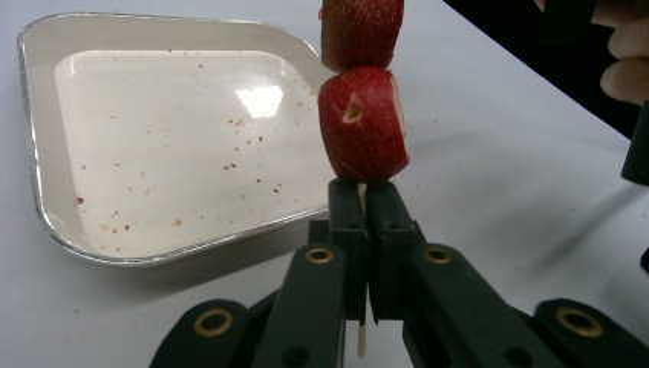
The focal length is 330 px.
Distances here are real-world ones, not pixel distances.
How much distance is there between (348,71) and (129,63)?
15.1 cm

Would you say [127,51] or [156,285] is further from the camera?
[127,51]

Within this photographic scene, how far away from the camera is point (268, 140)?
175 millimetres

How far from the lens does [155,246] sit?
12.1 centimetres

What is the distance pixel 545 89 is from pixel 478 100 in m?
0.137

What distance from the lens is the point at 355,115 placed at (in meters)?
0.084

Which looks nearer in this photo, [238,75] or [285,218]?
[285,218]

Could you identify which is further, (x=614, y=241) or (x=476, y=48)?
(x=476, y=48)

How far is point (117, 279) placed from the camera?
11.2 cm

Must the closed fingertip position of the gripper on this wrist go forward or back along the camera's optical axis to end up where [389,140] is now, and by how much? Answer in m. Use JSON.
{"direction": "back", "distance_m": 0.028}

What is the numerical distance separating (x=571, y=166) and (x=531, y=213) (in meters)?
0.098

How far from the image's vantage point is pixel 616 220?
0.238m

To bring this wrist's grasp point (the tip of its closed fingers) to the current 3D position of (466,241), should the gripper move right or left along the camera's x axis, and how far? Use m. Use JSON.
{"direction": "right", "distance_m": 0.066}

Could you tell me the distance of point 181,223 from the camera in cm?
13.0

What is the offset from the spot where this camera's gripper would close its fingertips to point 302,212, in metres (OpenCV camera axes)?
(-0.018, 0.004, 0.018)

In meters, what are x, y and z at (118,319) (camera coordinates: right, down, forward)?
(-0.066, 0.043, 0.105)

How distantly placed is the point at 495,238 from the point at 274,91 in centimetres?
15.5

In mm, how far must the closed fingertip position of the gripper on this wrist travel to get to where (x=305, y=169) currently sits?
61

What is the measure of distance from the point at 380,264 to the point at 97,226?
0.344ft

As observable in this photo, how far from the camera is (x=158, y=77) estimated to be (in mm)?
180

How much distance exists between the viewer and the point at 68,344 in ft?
0.319

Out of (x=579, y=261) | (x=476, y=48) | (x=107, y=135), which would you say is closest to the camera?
(x=107, y=135)

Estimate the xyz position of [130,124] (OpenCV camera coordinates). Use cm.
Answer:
(-9.0, -2.8, 15.4)

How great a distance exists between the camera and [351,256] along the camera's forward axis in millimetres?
76

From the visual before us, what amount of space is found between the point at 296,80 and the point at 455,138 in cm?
12.2

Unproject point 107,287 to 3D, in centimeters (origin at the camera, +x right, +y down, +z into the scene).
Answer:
(-7.2, 3.4, 11.0)

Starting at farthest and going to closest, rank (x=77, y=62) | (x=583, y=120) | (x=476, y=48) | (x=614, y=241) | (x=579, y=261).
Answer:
(x=476, y=48)
(x=583, y=120)
(x=614, y=241)
(x=579, y=261)
(x=77, y=62)
